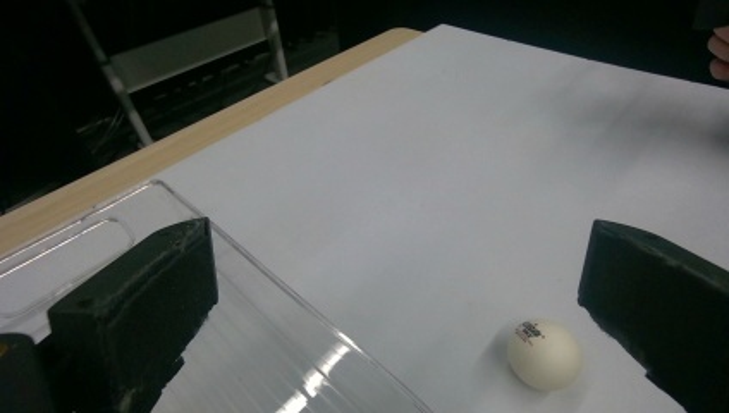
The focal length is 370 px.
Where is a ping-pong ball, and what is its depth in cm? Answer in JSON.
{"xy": [542, 353], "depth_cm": 20.2}
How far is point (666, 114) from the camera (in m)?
0.427
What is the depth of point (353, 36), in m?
1.160
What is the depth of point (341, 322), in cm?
26.1
